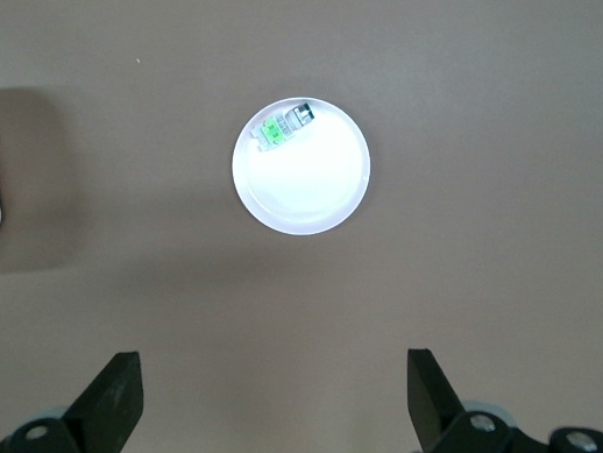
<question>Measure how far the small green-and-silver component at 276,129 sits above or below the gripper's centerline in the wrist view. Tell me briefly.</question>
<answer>Shift 9 cm up to line up.</answer>
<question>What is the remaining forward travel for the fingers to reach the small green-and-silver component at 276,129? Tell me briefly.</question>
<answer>About 43 cm along the axis.</answer>
